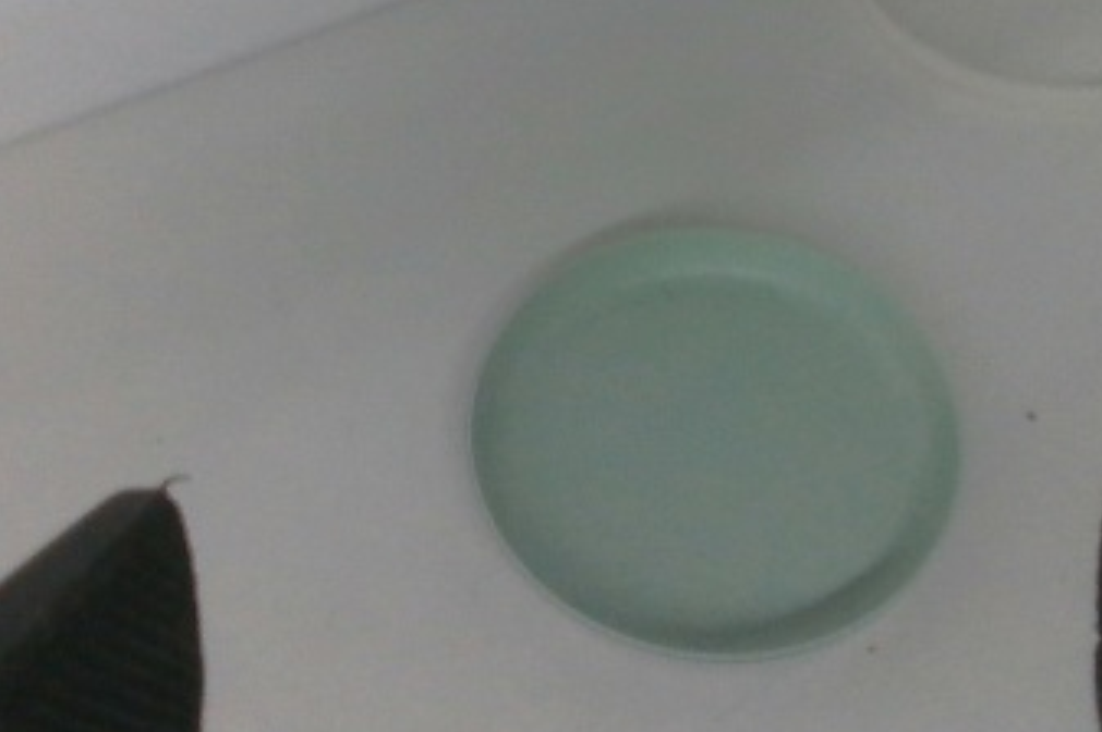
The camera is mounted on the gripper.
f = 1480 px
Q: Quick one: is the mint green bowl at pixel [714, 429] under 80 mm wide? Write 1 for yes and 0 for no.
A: 0
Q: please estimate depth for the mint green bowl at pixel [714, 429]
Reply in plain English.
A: In this image, the depth of the mint green bowl at pixel [714, 429] is roughly 58.6 cm.
